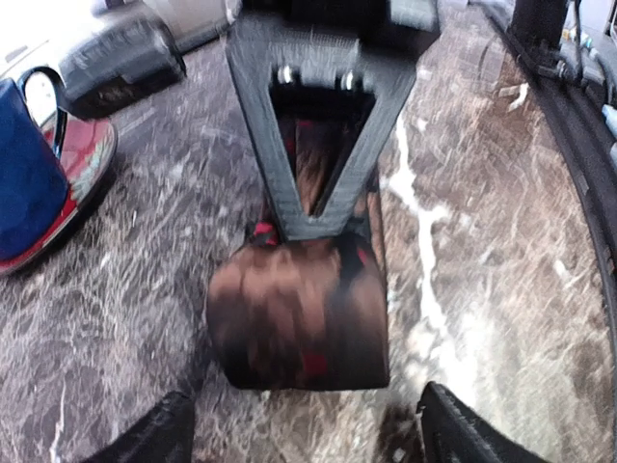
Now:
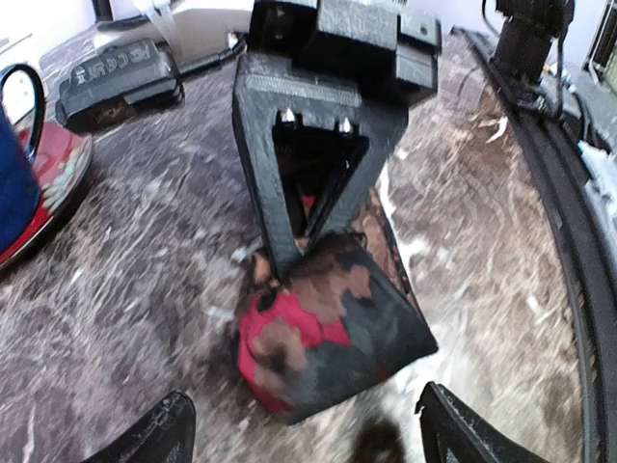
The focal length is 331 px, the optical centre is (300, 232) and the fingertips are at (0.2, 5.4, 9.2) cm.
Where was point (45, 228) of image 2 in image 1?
[73, 218]
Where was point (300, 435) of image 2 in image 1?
[321, 404]
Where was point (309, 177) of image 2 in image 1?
[322, 143]
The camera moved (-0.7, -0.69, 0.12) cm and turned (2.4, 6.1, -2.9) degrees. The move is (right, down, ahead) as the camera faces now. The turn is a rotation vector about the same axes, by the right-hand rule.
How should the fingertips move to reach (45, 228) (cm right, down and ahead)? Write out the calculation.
Match in image 1: (73, 218)
Lens distortion: too large to triangulate
Depth ≈ 14.3 cm
Right of the camera ≈ -13.8 cm
Down from the camera ≈ -0.3 cm
Offset = (right, down, depth) − fingertips = (-13.8, -0.3, 14.3) − (0.2, 5.4, 9.2) = (-14.0, -5.7, 5.1) cm
Is that point where the fingertips would close? no
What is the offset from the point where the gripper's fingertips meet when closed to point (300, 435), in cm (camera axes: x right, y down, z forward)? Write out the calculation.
Match in image 1: (321, 404)
Lens distortion: significant, but it mostly cancels in the depth
Without the rotation = (321, 404) rotated by (-2.4, -6.1, 2.9) degrees = (277, 422)
Shift in x = 277 − 300 = -23 px
Pixels from centre = 277 − 300 = -23 px
Depth = (focal length × move right − pixels from centre × move ahead) / shift = (331 × (-0.7) − (-23) × 0.12) / (-23) = (-231.7 − (-2.76)) / (-23) = -228.94 / (-23) = 10.0 cm
Right of the camera ≈ 0.0 cm
Down from the camera ≈ 7.0 cm
Offset = (right, down, depth) − fingertips = (0.0, 7.0, 10.0) − (0.2, 5.4, 9.2) = (-0.2, 1.6, 0.8) cm
Is that point where the fingertips would close? maybe
